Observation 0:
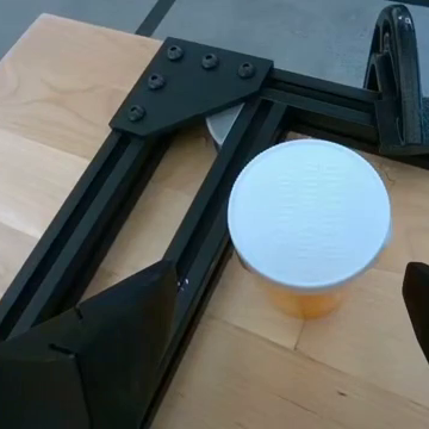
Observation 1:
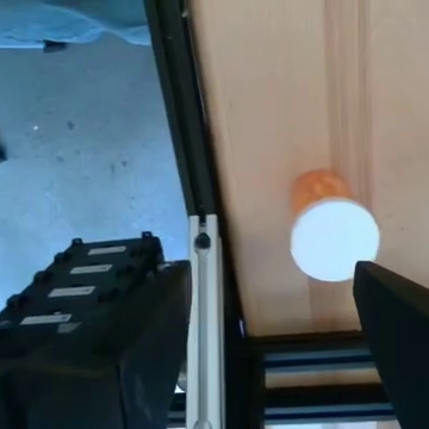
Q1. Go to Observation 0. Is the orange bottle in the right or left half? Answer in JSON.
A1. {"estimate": "right"}

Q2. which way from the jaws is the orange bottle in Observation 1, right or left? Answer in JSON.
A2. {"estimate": "right"}

